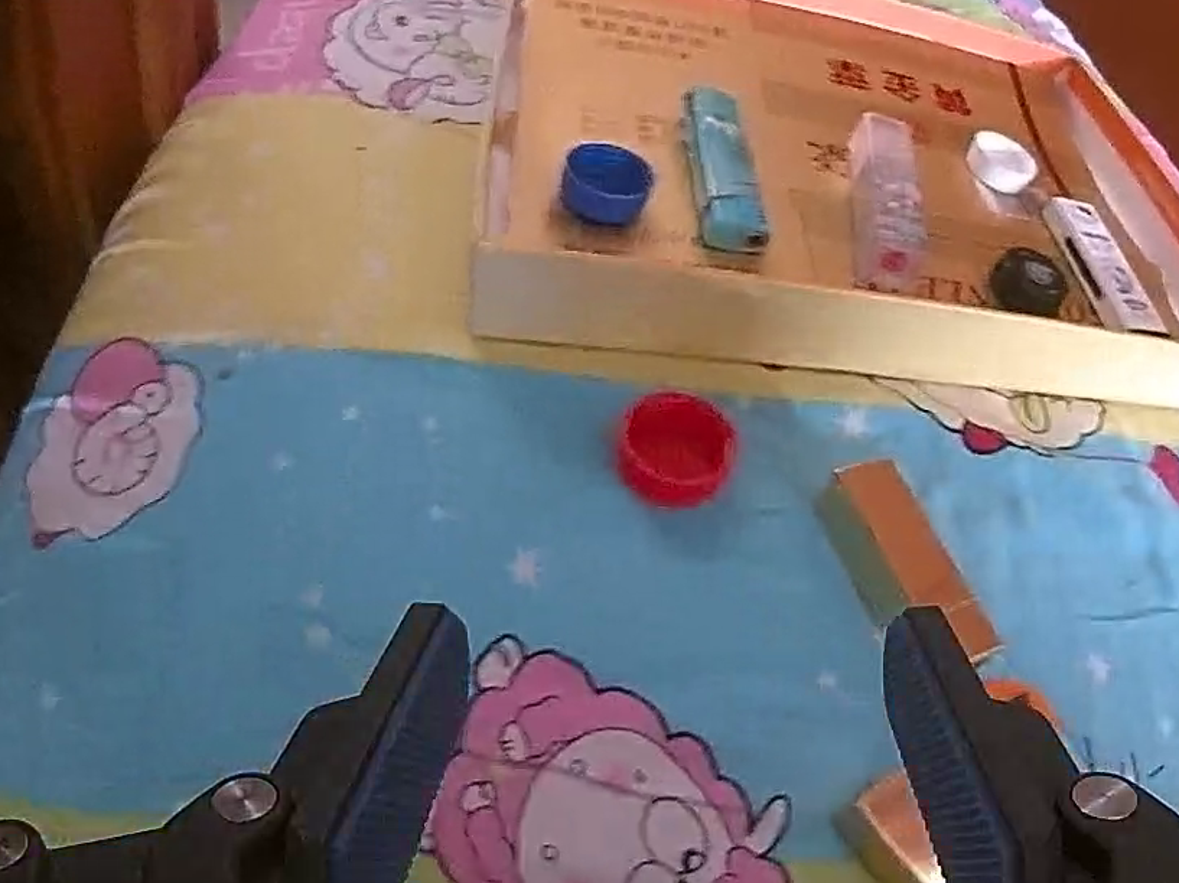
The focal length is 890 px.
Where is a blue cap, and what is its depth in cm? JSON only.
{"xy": [606, 181], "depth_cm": 28.8}
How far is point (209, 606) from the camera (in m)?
0.174
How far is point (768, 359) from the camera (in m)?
0.261
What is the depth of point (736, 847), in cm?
17.1
